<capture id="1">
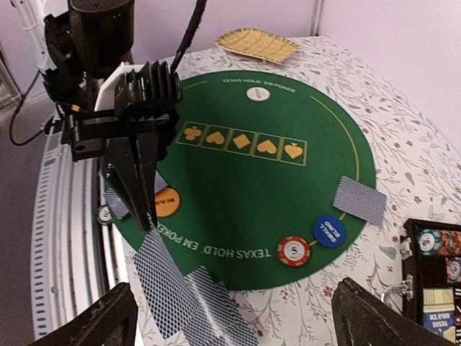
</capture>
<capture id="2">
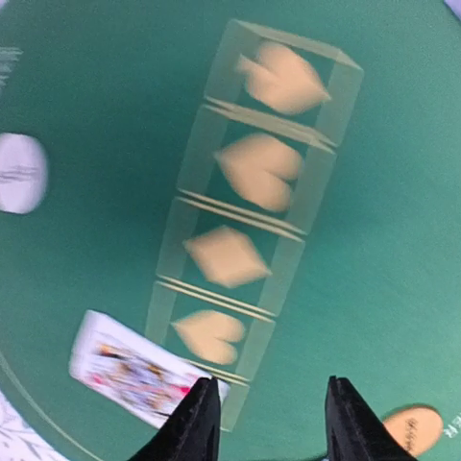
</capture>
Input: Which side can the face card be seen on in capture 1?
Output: right
